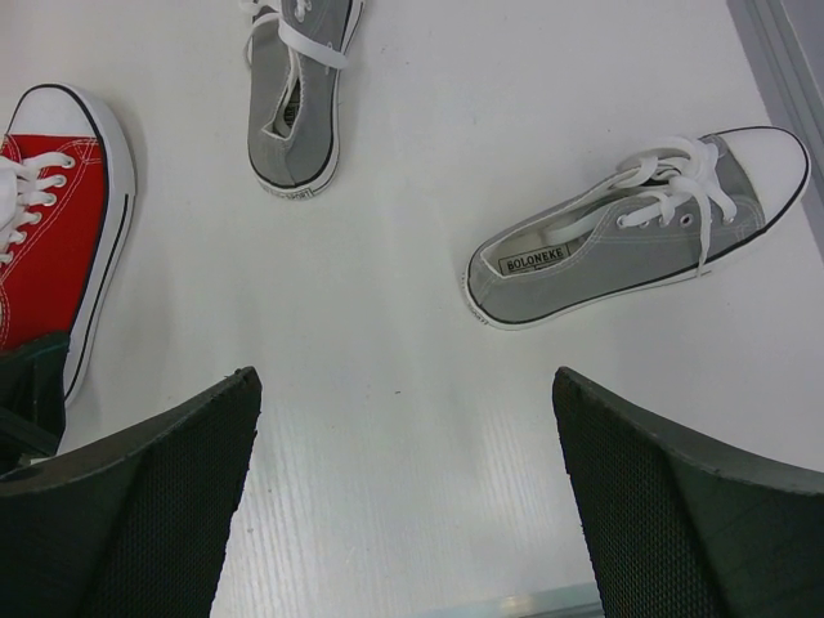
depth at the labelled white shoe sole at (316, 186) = 37.1 cm
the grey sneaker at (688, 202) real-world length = 24.4 cm
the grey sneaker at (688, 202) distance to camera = 30.6 cm
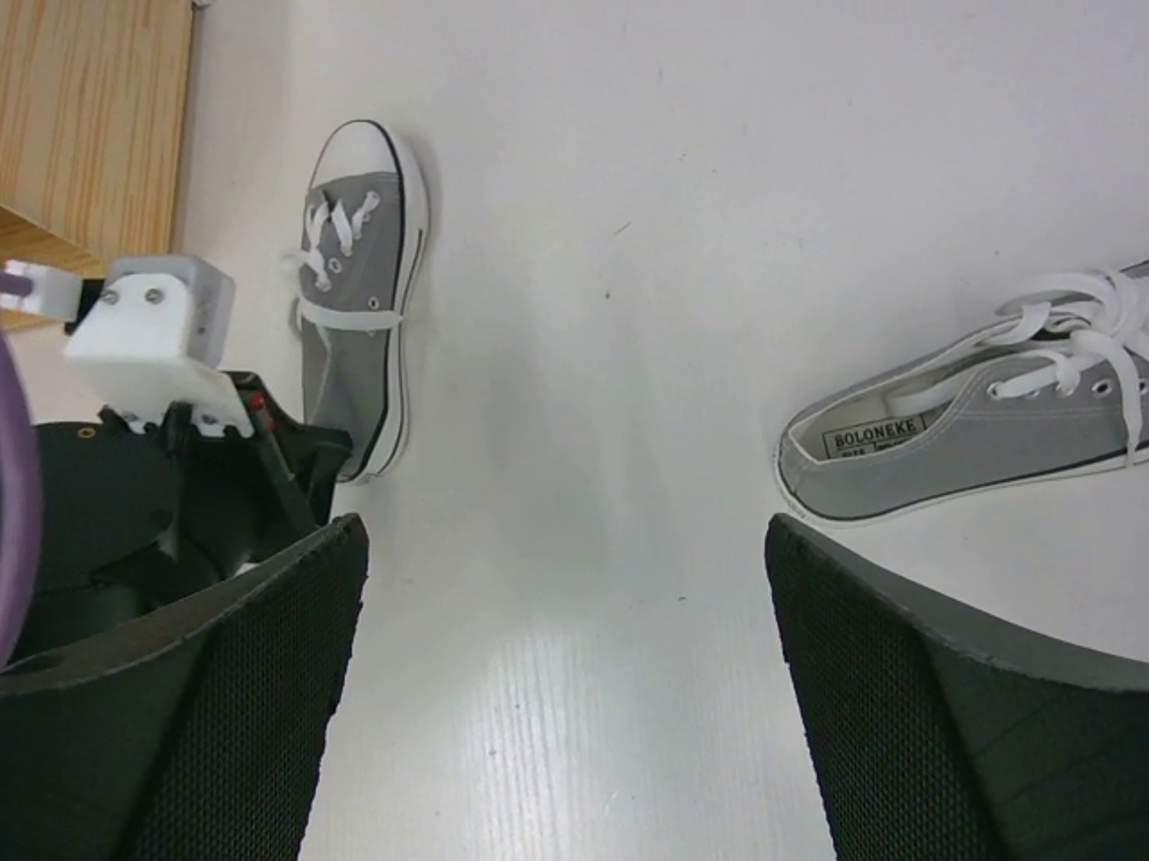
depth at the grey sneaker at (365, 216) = 46.4 cm
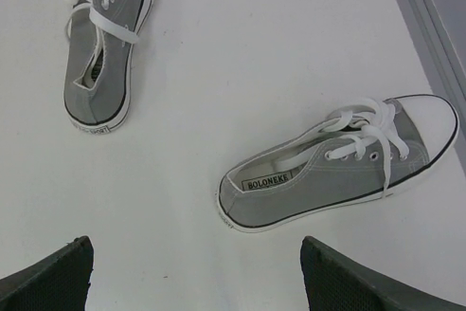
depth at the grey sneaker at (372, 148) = 32.1 cm
